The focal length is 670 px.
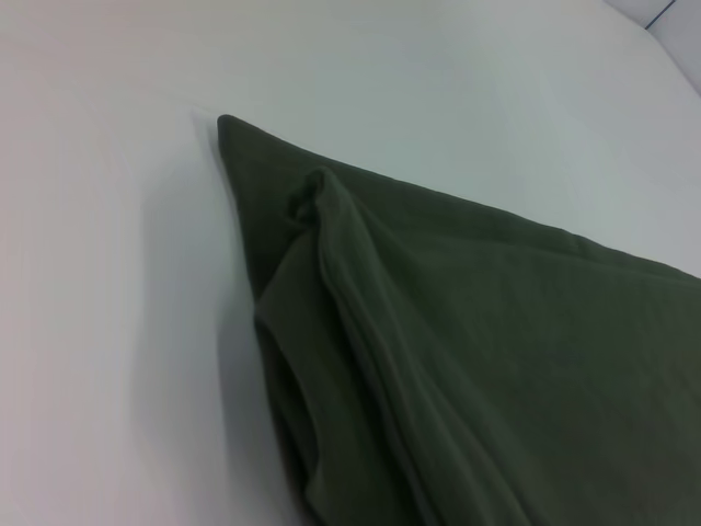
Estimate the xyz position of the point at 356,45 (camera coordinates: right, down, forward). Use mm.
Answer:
(9, -143, 434)

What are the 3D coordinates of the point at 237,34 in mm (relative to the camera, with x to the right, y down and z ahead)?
(-57, -125, 360)

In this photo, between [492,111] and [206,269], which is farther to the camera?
[492,111]

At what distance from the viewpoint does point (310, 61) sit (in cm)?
38.7

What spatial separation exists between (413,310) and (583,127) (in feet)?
1.189

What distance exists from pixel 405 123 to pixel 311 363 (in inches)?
8.55

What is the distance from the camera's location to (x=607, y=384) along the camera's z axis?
13.83 inches

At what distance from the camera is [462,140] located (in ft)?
1.429

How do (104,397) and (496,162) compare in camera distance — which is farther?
(496,162)

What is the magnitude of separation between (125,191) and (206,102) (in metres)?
0.078

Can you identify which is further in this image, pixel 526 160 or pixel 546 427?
pixel 526 160

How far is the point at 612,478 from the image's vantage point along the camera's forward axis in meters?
0.312

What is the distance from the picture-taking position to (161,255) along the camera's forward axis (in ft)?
0.790

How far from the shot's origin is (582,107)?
61.1cm

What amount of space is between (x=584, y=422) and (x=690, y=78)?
810 mm

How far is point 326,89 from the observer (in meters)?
0.379

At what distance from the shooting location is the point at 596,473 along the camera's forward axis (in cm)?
30.8

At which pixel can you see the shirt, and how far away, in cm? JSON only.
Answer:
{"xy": [460, 351], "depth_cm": 30.2}
